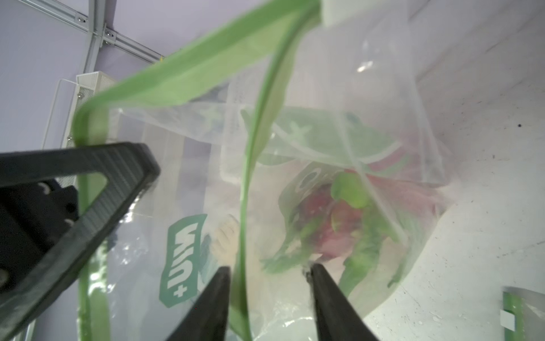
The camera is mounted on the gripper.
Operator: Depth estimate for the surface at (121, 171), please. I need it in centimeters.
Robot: 7.6 centimetres from the camera.
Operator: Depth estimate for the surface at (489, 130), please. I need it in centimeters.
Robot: 22.4 centimetres from the camera.
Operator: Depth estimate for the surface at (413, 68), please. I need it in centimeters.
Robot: 29.0 centimetres from the camera.
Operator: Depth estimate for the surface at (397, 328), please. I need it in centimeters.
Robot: 25.8 centimetres from the camera.
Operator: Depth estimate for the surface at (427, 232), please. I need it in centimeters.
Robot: 24.9 centimetres from the camera.
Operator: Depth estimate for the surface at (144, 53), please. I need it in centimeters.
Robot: 64.3 centimetres from the camera.
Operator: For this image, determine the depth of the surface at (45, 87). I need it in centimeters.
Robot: 50.5 centimetres or so.
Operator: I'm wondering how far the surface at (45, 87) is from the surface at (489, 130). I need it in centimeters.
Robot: 91.2 centimetres or so.
